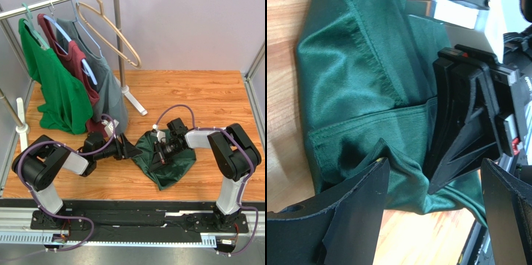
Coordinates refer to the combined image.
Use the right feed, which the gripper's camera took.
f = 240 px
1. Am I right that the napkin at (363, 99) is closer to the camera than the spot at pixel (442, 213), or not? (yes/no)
Yes.
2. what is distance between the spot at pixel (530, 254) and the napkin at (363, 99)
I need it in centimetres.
15.3 centimetres.
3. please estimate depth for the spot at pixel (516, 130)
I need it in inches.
7.7 inches.
